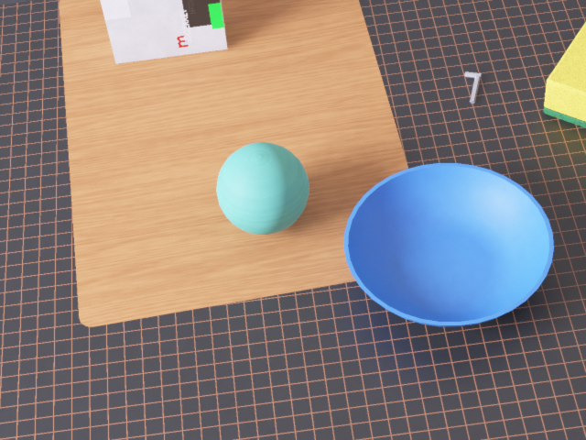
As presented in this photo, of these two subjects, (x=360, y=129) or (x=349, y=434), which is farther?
(x=360, y=129)

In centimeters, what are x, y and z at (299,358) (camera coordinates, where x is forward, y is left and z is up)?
(90.0, -0.5, -9.7)

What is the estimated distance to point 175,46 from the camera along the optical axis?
1.099 meters

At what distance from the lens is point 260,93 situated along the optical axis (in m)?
1.072

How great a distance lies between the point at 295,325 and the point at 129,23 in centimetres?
31.6

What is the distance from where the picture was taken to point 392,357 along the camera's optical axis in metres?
0.896

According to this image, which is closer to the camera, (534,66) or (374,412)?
(374,412)

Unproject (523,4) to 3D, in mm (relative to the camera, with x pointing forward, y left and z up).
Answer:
(1118, -199, 187)

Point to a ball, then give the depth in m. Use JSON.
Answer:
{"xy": [263, 188], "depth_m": 0.924}

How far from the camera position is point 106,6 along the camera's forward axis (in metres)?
1.059

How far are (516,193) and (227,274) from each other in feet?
0.721

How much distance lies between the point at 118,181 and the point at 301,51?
0.656 feet

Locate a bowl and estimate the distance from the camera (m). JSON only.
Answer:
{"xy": [449, 244], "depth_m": 0.950}

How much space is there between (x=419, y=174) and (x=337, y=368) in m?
0.164

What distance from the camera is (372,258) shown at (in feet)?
3.066

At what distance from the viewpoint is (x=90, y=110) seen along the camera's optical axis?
3.523 feet

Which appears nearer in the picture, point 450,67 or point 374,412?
point 374,412

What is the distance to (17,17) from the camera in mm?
1157

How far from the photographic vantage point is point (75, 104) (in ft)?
3.544
